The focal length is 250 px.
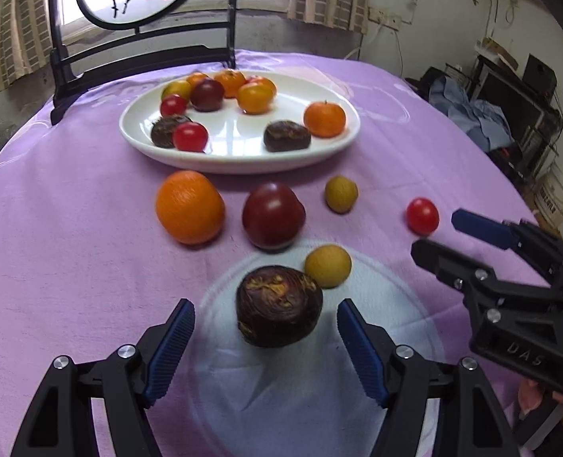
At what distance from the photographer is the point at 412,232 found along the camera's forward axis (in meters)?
0.184

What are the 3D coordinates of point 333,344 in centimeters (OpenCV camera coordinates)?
(3.0, 6.3, 12.2)

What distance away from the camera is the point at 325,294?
0.463 feet

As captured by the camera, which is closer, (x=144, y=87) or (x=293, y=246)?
(x=293, y=246)

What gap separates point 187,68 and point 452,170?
19.05 inches

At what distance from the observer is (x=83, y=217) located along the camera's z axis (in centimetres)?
14.9

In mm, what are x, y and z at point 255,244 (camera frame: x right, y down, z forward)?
(-16, 10, 148)

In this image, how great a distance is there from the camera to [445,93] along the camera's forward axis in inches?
31.94

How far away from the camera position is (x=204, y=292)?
0.433 feet

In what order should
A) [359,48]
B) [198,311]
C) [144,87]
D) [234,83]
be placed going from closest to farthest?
[198,311]
[234,83]
[144,87]
[359,48]

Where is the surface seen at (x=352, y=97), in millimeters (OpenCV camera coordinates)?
(116, -212, 344)

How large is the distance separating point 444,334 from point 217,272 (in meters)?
0.159

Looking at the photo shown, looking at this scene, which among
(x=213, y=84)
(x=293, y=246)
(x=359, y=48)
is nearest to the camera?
(x=293, y=246)

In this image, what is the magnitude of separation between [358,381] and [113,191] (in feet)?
0.740

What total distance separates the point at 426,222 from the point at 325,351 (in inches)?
5.04

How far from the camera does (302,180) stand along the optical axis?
0.664 ft

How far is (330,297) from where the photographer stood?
141mm

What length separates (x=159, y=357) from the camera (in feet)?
0.223

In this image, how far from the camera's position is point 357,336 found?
8.9 centimetres

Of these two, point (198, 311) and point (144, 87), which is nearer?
point (198, 311)

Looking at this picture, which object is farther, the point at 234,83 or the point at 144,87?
the point at 144,87

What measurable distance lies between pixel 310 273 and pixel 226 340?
0.060 meters

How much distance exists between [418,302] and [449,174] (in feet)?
0.655
